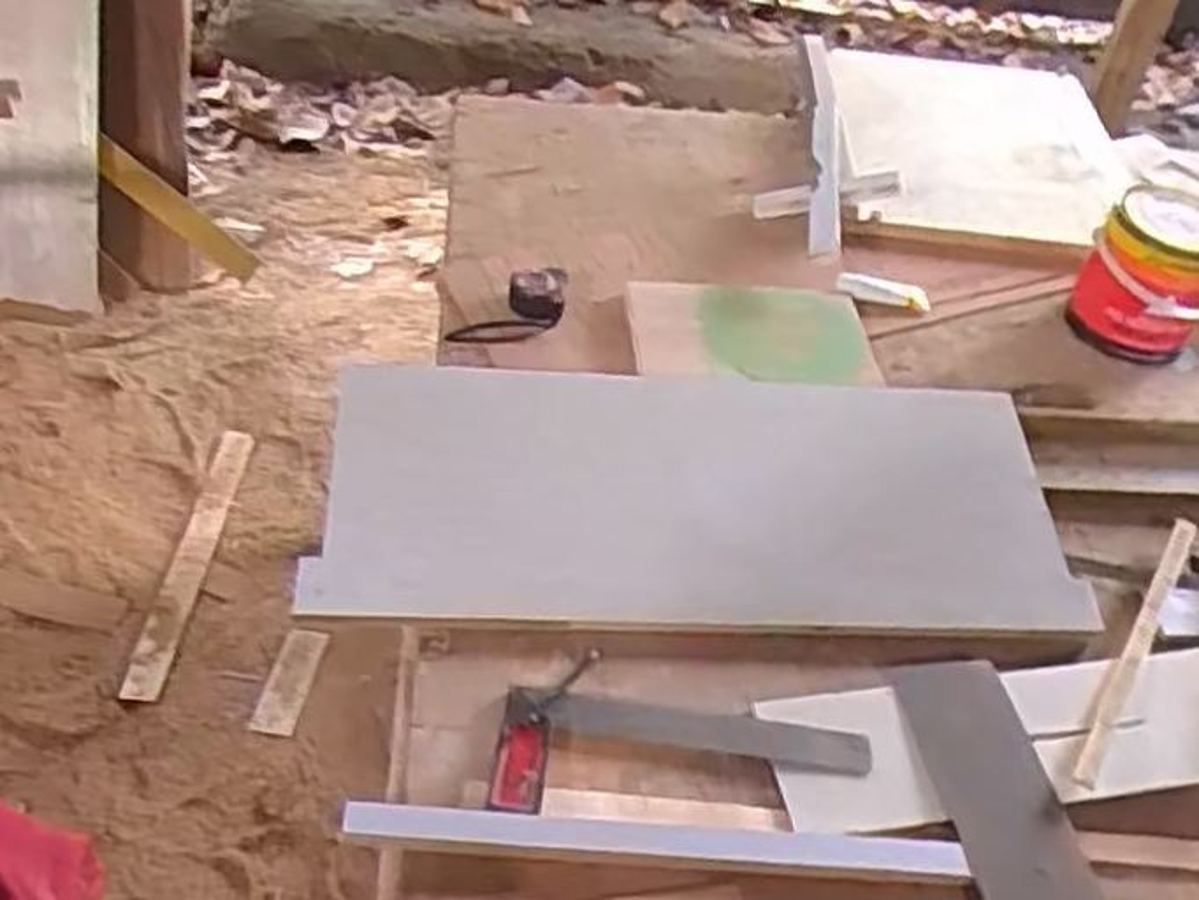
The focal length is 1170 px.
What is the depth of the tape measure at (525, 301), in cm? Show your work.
Edges: (444, 334), (561, 317)
Physical size ≈ 13.5 cm
Apparent size = √((561 − 444)² + (334 − 317)²) = 118 px
Depth = focal length × physical size ÷ apparent size = 1170 × 13.5 ÷ 118 = 133.9 cm
